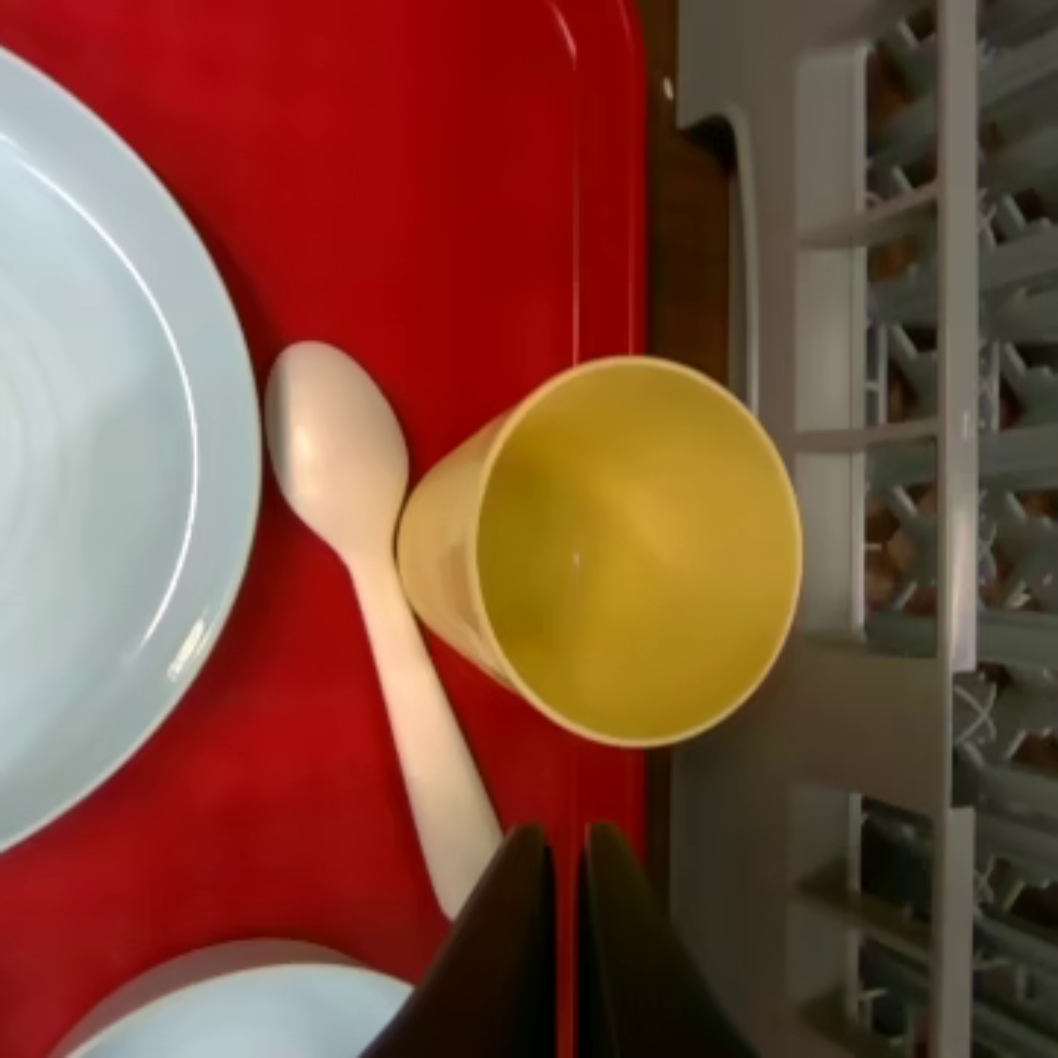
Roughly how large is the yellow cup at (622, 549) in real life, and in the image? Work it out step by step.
Physical size ≈ 7.6 cm
Edges: (494, 678), (753, 418)
Size in the image = sqrt((753 - 494)^2 + (678 - 418)^2) = 367 px
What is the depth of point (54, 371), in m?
0.215
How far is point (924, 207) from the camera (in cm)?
21.1
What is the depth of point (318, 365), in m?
0.236
